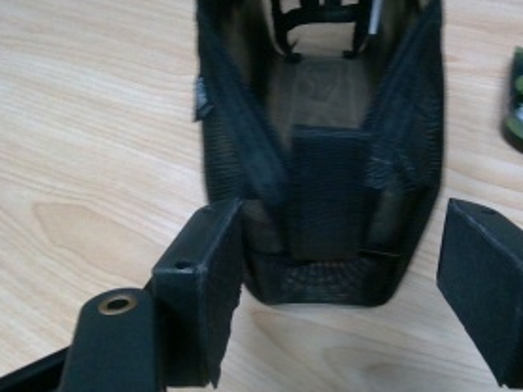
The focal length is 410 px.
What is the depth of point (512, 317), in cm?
7.3
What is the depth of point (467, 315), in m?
0.090
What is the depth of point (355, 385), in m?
0.137
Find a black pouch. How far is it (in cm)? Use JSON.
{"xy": [320, 106], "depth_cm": 24.4}
